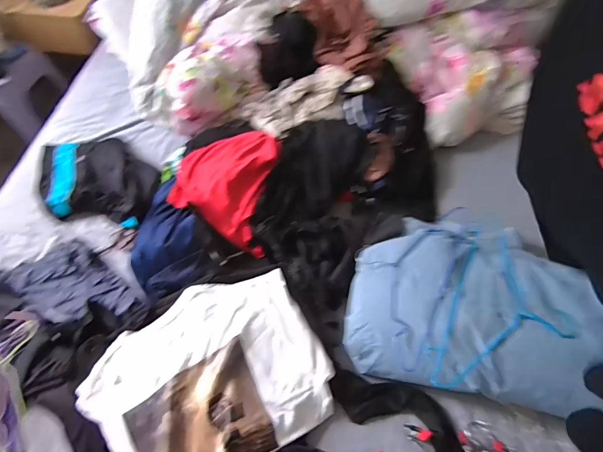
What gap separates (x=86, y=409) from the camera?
2.316 ft

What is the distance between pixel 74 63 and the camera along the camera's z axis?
5.053ft

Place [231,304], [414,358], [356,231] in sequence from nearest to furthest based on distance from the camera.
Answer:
1. [414,358]
2. [231,304]
3. [356,231]

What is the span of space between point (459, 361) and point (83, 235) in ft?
3.258

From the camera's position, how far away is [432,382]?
702 mm

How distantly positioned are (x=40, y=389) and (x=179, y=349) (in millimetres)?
334

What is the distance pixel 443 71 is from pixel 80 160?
1249 millimetres

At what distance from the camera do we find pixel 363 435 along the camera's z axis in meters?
0.746

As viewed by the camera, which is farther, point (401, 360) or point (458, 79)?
point (458, 79)

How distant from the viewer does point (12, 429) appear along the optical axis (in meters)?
0.718

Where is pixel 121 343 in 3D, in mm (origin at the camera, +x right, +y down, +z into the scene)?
(-399, 259, 754)

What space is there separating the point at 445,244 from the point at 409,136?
41.5 centimetres

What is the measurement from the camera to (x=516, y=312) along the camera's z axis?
0.743m

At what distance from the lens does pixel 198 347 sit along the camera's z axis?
0.757 metres

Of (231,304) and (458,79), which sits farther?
(458,79)

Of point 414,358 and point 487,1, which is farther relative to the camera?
point 487,1

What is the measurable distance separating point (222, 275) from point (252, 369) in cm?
22.9

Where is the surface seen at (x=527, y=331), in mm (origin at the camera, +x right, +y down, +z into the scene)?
(437, 205, 722)

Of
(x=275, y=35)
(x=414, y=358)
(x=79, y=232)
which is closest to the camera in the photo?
(x=414, y=358)

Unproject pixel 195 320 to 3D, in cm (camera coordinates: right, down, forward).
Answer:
(-24.1, 21.2, 77.9)

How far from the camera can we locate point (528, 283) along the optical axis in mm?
790

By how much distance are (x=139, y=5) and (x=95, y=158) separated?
557 mm

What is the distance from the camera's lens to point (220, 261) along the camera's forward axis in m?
0.869
